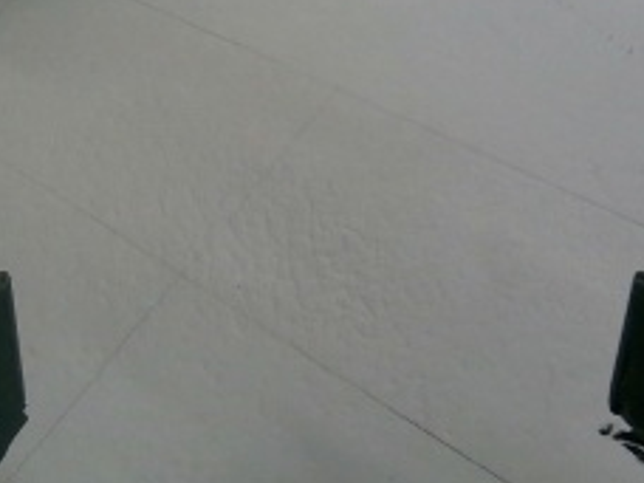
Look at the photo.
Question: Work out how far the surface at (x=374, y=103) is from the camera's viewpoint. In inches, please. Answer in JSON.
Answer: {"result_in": 9.0}

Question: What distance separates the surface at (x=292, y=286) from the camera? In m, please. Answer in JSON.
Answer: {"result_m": 0.192}

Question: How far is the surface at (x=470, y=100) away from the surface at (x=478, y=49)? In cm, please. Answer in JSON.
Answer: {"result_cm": 2.6}

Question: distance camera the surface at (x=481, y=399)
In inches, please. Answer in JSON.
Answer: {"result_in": 6.9}

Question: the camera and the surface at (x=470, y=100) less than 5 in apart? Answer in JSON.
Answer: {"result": false}

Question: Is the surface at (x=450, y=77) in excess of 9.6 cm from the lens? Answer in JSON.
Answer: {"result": true}

